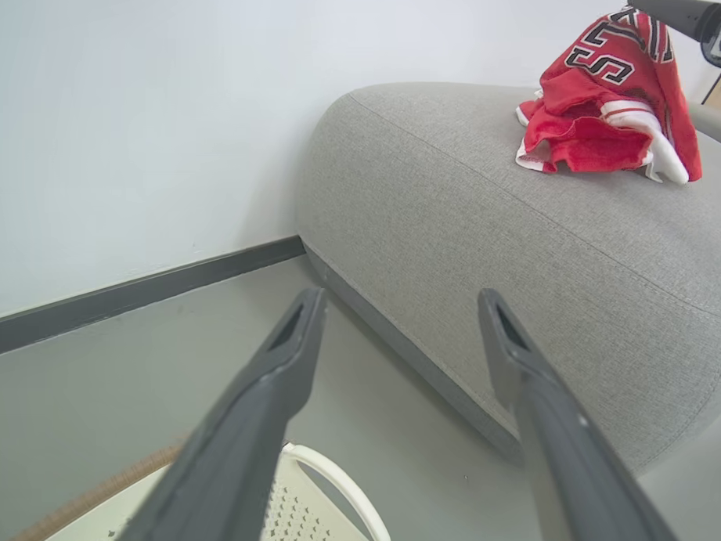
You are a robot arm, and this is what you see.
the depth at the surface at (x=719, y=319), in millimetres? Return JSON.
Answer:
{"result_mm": 274}
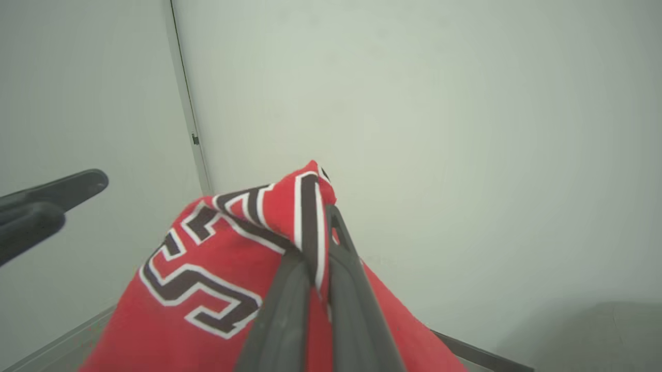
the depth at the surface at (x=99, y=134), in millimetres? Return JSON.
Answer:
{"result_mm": 609}
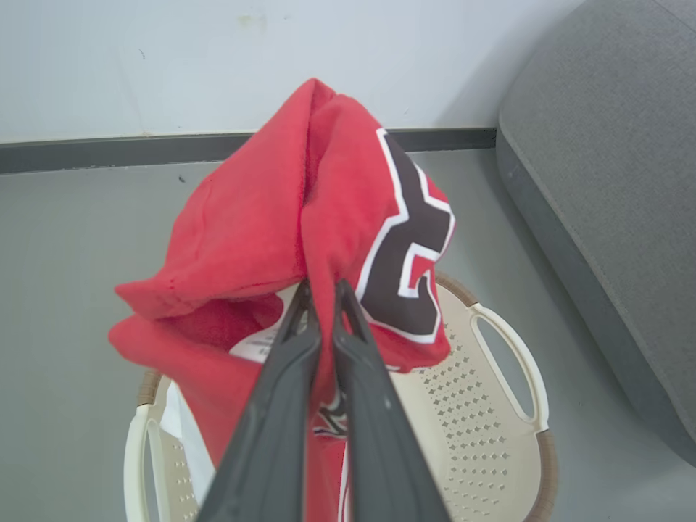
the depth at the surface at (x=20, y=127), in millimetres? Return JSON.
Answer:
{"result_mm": 411}
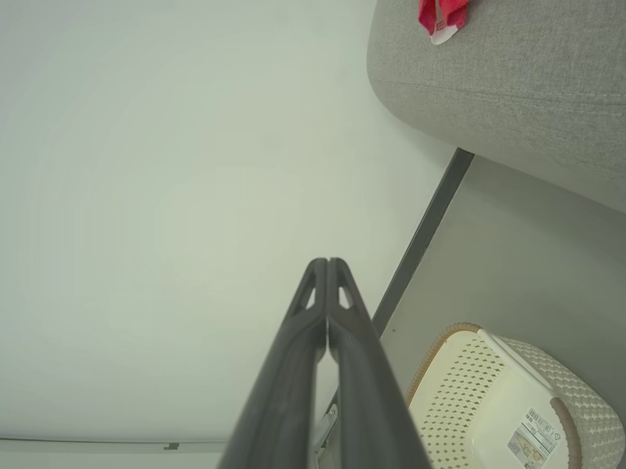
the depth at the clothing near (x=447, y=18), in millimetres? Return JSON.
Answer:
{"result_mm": 230}
